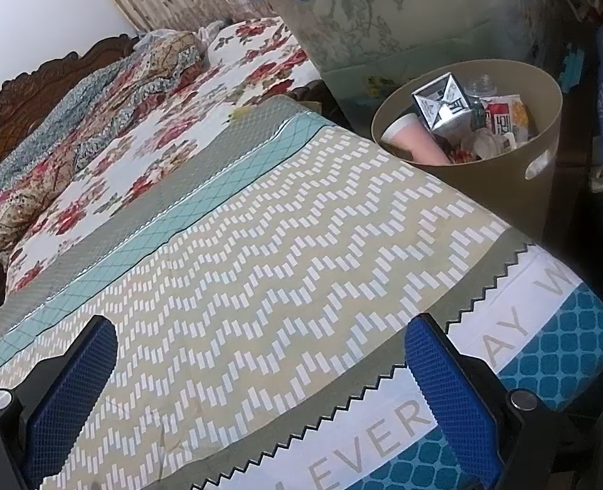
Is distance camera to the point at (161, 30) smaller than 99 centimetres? nope
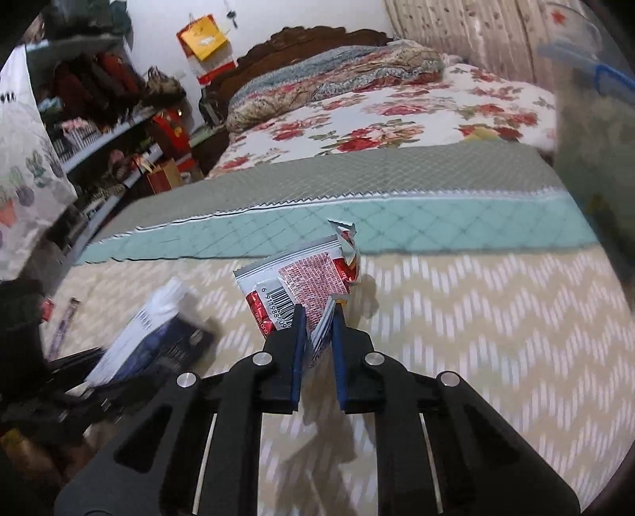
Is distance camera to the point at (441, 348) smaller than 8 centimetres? nope
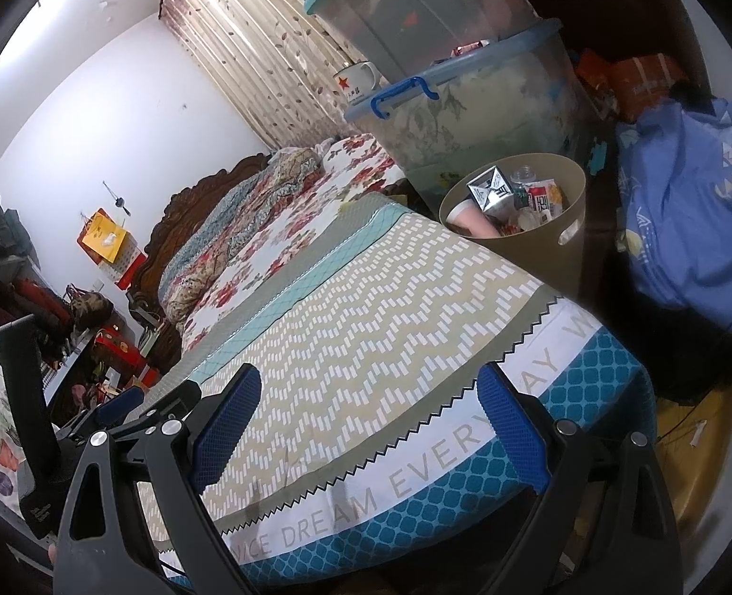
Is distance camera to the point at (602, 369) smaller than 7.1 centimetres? nope
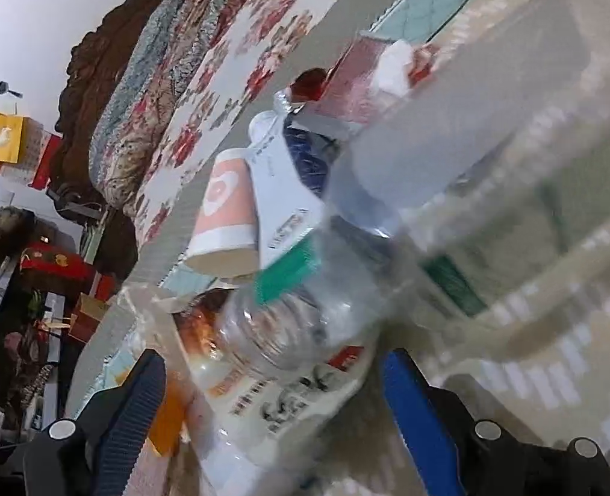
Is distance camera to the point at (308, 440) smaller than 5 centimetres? nope
